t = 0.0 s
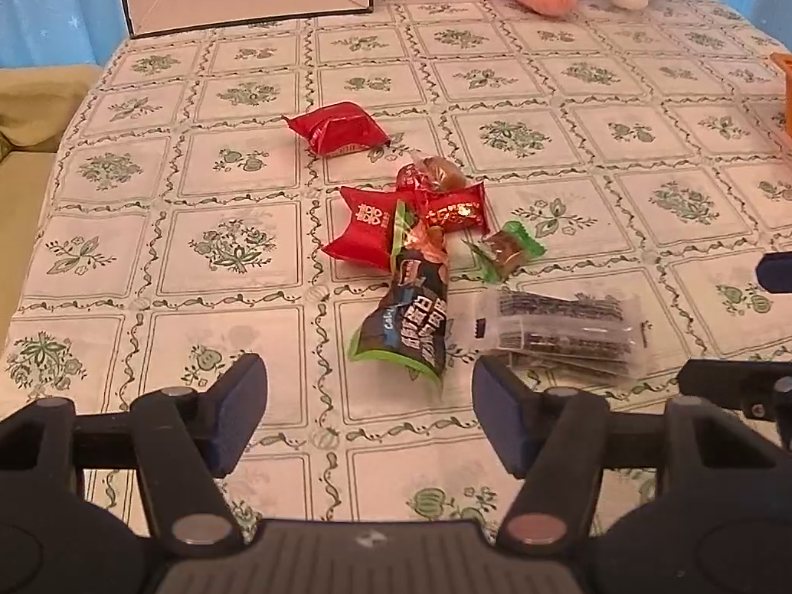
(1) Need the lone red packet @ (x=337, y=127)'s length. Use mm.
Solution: 56
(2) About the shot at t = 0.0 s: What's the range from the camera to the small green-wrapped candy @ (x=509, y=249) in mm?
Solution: 317
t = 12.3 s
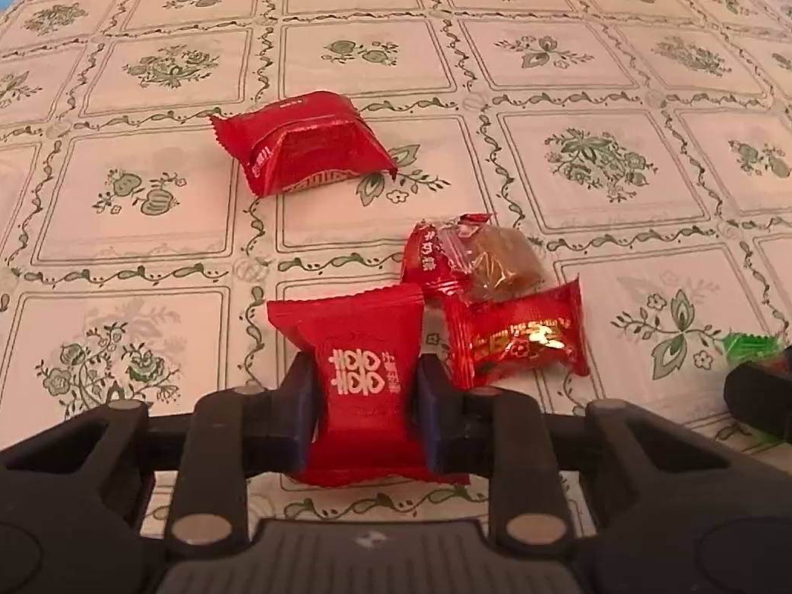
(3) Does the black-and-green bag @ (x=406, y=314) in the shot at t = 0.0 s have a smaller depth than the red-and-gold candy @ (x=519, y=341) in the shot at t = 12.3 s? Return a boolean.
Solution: false
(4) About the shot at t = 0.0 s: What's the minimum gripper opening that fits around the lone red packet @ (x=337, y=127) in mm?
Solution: 36
